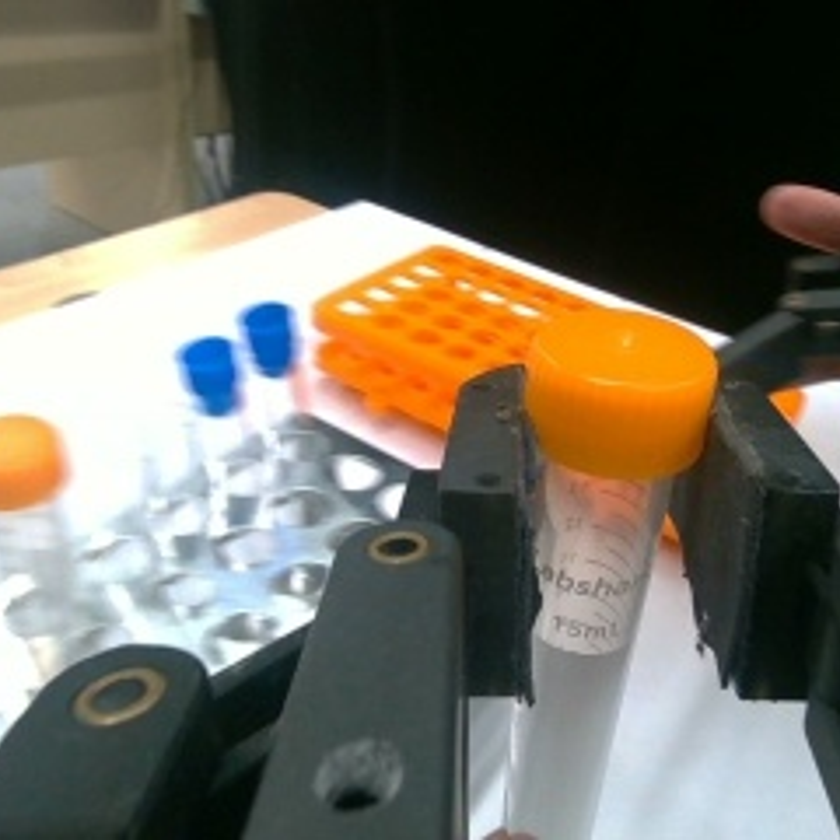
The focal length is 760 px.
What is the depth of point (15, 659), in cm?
18.0
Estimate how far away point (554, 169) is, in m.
1.246
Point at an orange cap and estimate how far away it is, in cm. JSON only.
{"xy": [621, 386], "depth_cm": 9.2}
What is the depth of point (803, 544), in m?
0.080
